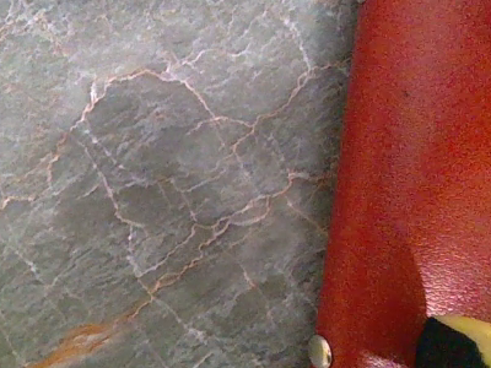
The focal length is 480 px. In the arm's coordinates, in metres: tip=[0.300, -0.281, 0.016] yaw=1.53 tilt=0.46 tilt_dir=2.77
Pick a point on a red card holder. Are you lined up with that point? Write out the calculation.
Red card holder: at (452, 222)
Spot straight below the gripper: (176, 329)
Error right in the picture: about 0.050 m
Error up in the picture: about 0.023 m
Picture right, in the arm's axes = (cos(yaw), sin(yaw)) = (cos(1.53), sin(1.53)) = (0.041, 0.999)
Picture up, in the arm's axes = (-sin(yaw), cos(yaw)) = (-0.999, 0.041)
Move = error right * picture right + error up * picture up = 0.050 * (0.041, 0.999) + 0.023 * (-0.999, 0.041) = (-0.021, 0.051) m
Target = tip + move = (0.300, -0.281) + (-0.021, 0.051) = (0.279, -0.230) m
Distance to move = sqrt((-0.021)^2 + 0.051^2) = 0.055 m
Lined up (within 0.02 m)? 0.055 >= 0.02, so no
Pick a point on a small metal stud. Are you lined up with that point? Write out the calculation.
Small metal stud: at (320, 355)
Spot straight below the gripper: (176, 329)
Error right in the picture: about 0.027 m
Error up in the picture: about -0.003 m
Picture right, in the arm's axes = (cos(yaw), sin(yaw)) = (cos(1.53), sin(1.53)) = (0.041, 0.999)
Picture up, in the arm's axes = (-sin(yaw), cos(yaw)) = (-0.999, 0.041)
Move = error right * picture right + error up * picture up = 0.027 * (0.041, 0.999) + (-0.003) * (-0.999, 0.041) = (0.004, 0.027) m
Target = tip + move = (0.300, -0.281) + (0.004, 0.027) = (0.304, -0.254) m
Distance to move = sqrt(0.004^2 + 0.027^2) = 0.027 m
Lined up (within 0.02 m)? 0.027 >= 0.02, so no
